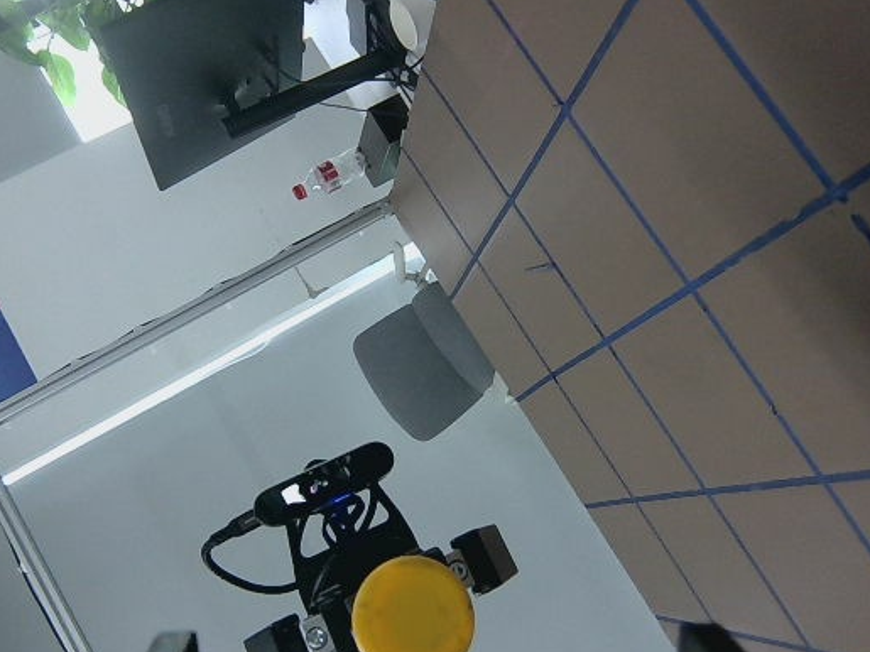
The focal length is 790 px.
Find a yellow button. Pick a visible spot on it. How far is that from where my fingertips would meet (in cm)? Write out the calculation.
Where the fingertips would meet: at (434, 646), depth ≈ 16.0 cm
Yellow button: at (413, 615), depth ≈ 25.0 cm
Ahead = object depth - fingertip depth = 25.0 - 16.0 = 9.0 cm
Right of the fingertips ≈ 0.0 cm
Down from the fingertips ≈ 2.3 cm
Distance = sqrt(ahead^2 + right^2 + down^2) = sqrt(9.0^2 + 0.0^2 + 2.3^2) = 9.3 cm
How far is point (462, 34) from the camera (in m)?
0.988
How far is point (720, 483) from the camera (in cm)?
100.1
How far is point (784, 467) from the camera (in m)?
0.859
